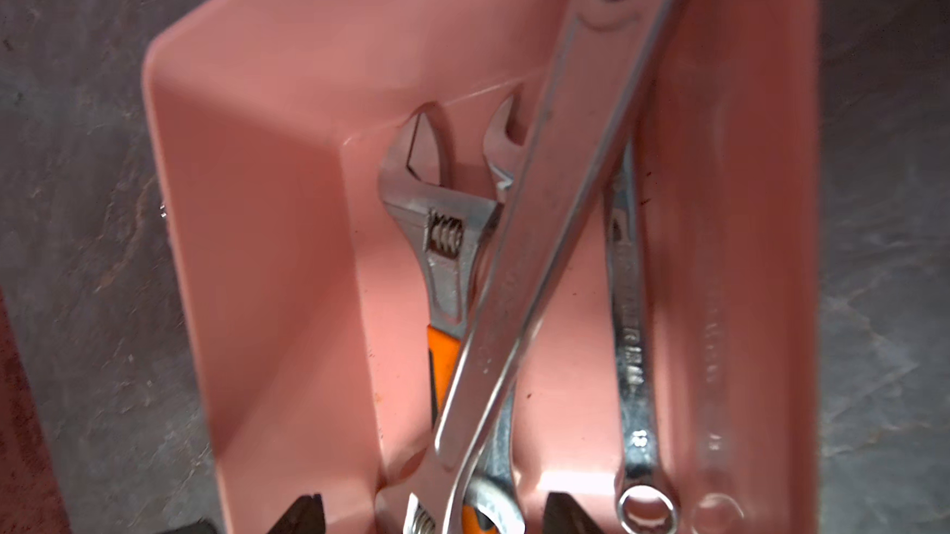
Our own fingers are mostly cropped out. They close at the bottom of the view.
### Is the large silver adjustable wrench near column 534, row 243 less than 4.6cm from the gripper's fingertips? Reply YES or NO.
NO

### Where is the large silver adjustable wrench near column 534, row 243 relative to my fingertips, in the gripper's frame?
2.8cm to the right, 5.8cm up and 3.5cm forward

